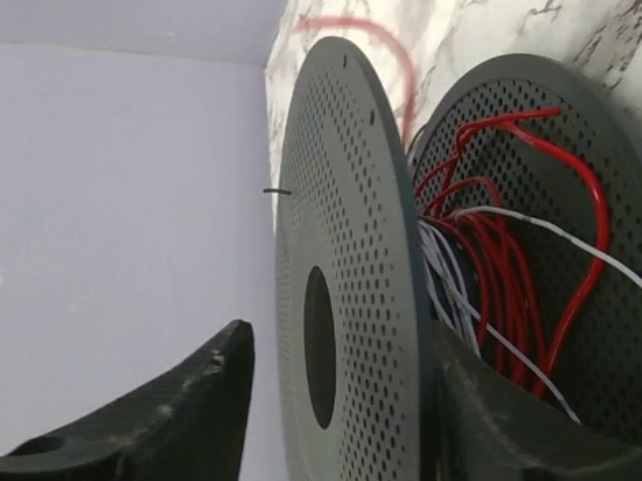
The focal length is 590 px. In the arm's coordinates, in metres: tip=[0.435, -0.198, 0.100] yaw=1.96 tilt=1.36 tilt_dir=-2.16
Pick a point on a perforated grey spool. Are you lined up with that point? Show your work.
Perforated grey spool: at (351, 278)
Where the gripper would land if it went straight down: (367, 331)
Error right in the image: about -0.010 m
Error up in the image: about 0.014 m
Image right, in the arm's axes = (cos(yaw), sin(yaw)) = (cos(1.96), sin(1.96)) = (-0.379, 0.925)
Image up, in the arm's axes = (-sin(yaw), cos(yaw)) = (-0.925, -0.379)
Move = error right * image right + error up * image up = -0.010 * (-0.379, 0.925) + 0.014 * (-0.925, -0.379) = (-0.009, -0.015) m
Target = tip + move = (0.435, -0.198) + (-0.009, -0.015) = (0.426, -0.213) m
Distance to move = sqrt((-0.009)^2 + (-0.015)^2) = 0.017 m
Lined up (within 0.02 m)? 0.017 < 0.02, so yes
